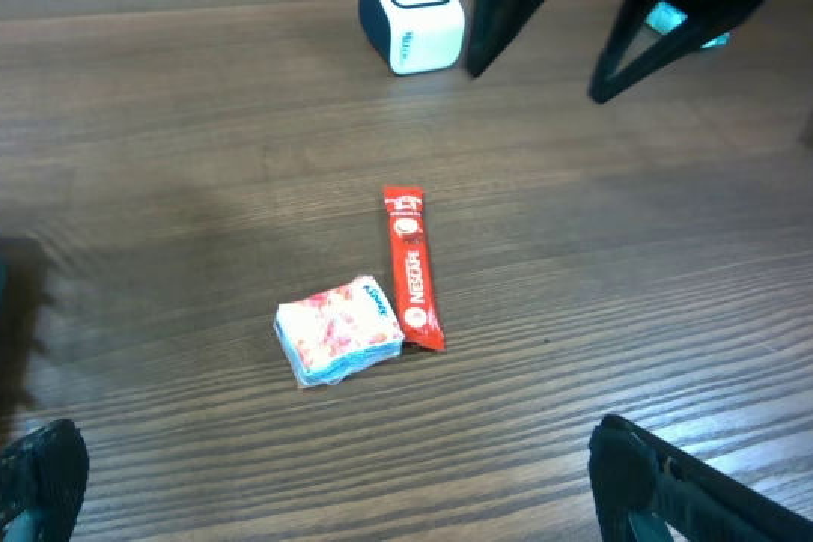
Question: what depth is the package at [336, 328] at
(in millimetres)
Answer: 304mm

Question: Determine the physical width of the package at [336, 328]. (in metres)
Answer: 0.071m

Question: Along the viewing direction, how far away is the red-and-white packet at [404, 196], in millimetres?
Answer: 407mm

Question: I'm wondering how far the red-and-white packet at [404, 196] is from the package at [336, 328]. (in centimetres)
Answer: 15.2cm

